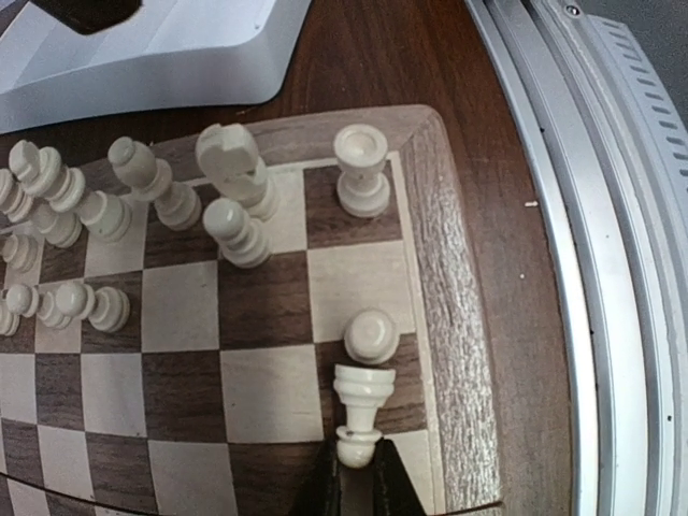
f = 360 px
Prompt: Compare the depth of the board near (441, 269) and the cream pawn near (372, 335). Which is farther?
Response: board

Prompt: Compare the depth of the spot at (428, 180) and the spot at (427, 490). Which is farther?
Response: spot at (428, 180)

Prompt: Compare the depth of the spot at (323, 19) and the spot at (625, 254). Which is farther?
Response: spot at (323, 19)

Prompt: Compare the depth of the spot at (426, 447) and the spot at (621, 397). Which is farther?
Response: spot at (621, 397)

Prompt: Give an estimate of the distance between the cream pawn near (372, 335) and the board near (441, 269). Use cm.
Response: 3.5

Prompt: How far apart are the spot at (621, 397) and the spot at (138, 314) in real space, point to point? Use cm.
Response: 19.3

